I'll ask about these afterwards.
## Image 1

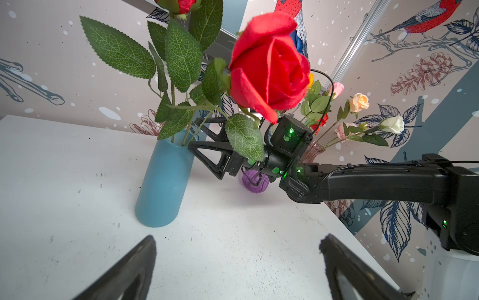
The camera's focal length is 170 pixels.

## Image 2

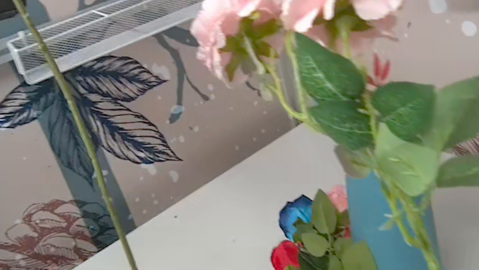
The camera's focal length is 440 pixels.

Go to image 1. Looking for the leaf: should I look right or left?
left
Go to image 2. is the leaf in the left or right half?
right
